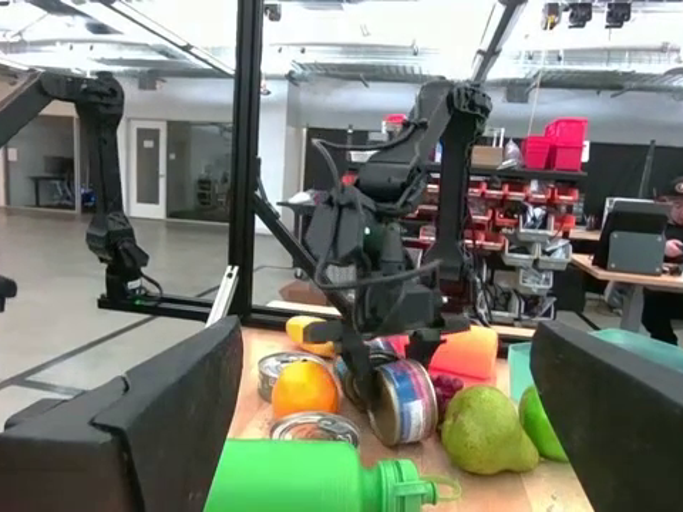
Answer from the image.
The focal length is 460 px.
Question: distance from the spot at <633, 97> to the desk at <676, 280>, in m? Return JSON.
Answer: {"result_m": 3.64}

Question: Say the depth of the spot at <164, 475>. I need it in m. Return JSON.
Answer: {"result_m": 0.07}

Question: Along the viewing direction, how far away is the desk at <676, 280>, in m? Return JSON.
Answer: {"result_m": 2.01}

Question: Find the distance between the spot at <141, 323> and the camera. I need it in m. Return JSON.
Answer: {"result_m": 3.19}

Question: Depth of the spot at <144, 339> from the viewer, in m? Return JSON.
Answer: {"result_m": 2.90}

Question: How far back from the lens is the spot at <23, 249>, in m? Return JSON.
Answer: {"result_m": 5.05}

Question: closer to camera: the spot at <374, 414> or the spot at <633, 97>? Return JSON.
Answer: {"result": "spot at <374, 414>"}

